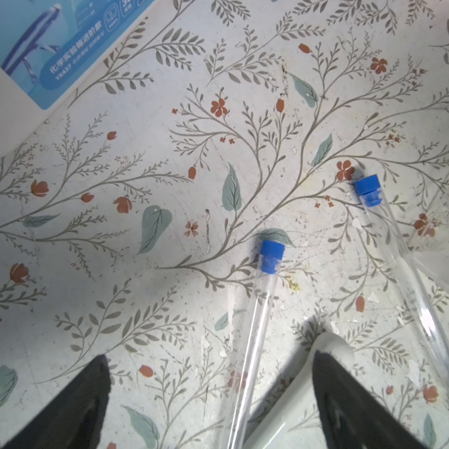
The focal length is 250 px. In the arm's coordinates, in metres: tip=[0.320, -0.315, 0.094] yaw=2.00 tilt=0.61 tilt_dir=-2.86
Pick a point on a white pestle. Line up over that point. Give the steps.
White pestle: pixel (299, 397)
Spot straight below the gripper: (197, 321)
Offset right in the picture: about 0.065 m
Offset up in the picture: about -0.042 m
Picture right, in the arm's axes = (cos(yaw), sin(yaw)) = (cos(2.00), sin(2.00)) = (-0.416, 0.909)
Picture up, in the arm's axes = (-sin(yaw), cos(yaw)) = (-0.909, -0.416)
Move = offset right * picture right + offset up * picture up = 0.065 * (-0.416, 0.909) + (-0.042) * (-0.909, -0.416) = (0.011, 0.077) m
Goal = tip + move = (0.320, -0.315) + (0.011, 0.077) = (0.331, -0.238) m
Length of the move = sqrt(0.011^2 + 0.077^2) = 0.078 m
Lined up to begin with (within 0.02 m)? 0.078 >= 0.02, so no
